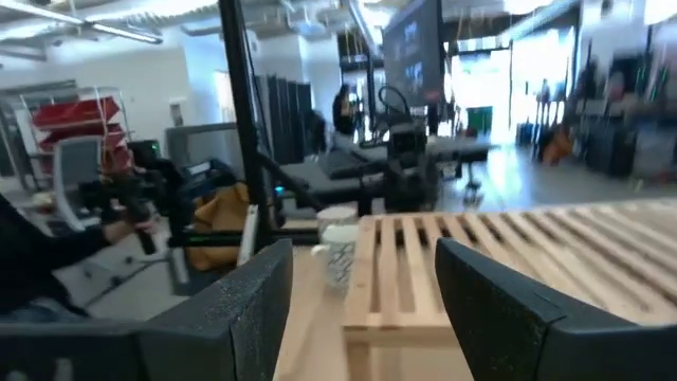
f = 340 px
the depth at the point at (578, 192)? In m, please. 3.309
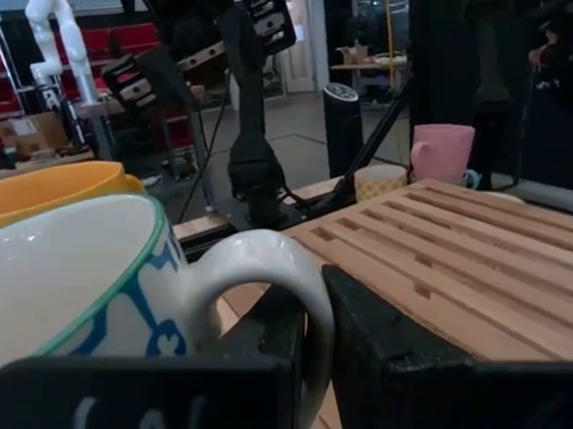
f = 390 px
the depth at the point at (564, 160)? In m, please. 2.807
